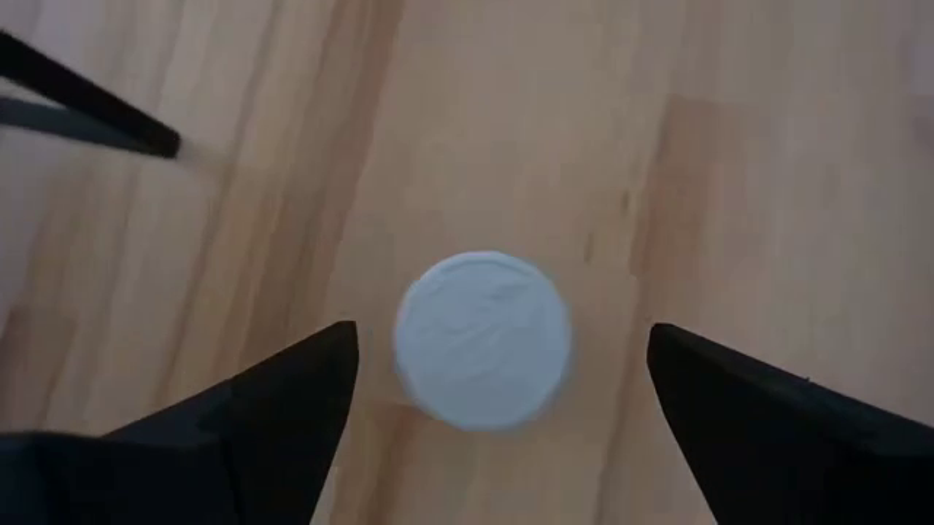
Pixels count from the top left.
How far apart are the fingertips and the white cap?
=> 1.4 centimeters
